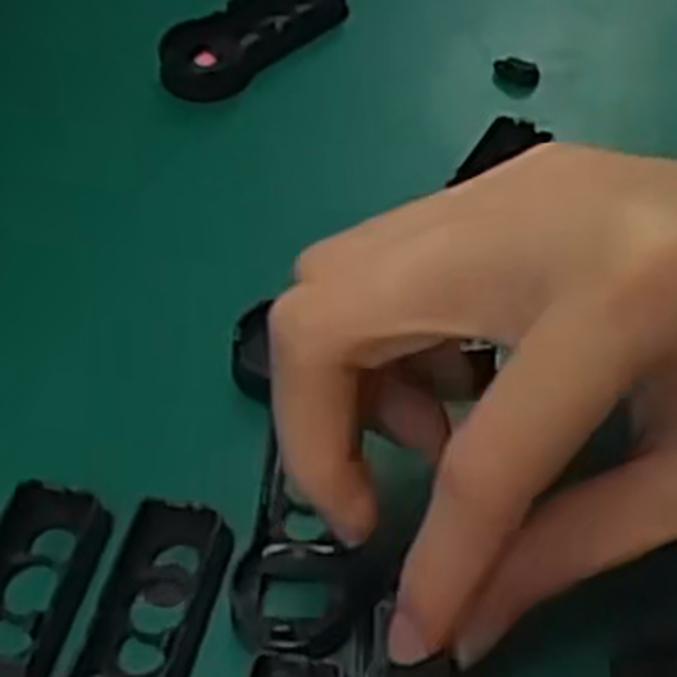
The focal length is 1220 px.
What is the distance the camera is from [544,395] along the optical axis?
0.178 m

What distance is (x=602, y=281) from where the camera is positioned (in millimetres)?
172

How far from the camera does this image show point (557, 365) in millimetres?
177

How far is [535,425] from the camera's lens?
179mm

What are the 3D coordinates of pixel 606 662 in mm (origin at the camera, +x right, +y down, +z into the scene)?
(49, 59, 219)

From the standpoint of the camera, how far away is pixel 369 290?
0.619 ft

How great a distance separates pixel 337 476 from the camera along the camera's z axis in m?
0.198

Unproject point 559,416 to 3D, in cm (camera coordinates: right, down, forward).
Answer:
(3.3, 1.2, 17.8)

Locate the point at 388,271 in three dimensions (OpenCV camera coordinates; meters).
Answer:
(0.008, -0.010, 0.190)

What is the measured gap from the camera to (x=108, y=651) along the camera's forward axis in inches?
8.77

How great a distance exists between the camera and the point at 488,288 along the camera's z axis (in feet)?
0.609

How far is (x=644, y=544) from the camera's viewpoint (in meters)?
0.202
